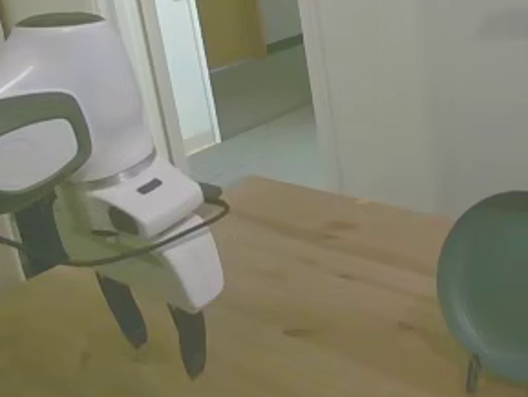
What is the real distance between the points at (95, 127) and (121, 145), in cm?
3.0
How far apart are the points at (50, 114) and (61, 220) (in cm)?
20.3
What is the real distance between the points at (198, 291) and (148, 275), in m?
0.055
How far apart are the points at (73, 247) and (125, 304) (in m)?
0.075
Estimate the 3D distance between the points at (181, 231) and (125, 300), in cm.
16.8
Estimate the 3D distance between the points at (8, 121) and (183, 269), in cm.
18.0
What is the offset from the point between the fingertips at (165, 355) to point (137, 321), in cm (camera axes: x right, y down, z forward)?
-3.2, -2.8, 1.8
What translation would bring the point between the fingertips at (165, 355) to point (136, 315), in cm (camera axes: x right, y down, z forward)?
-3.4, -3.5, 1.6
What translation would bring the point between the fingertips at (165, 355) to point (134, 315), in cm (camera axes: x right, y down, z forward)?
-3.5, -3.5, 1.4
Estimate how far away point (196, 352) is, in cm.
66.7
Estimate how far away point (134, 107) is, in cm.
59.8
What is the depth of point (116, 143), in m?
0.590
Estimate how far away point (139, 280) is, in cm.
63.6
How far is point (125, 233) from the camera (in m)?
0.587
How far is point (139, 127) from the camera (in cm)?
61.1
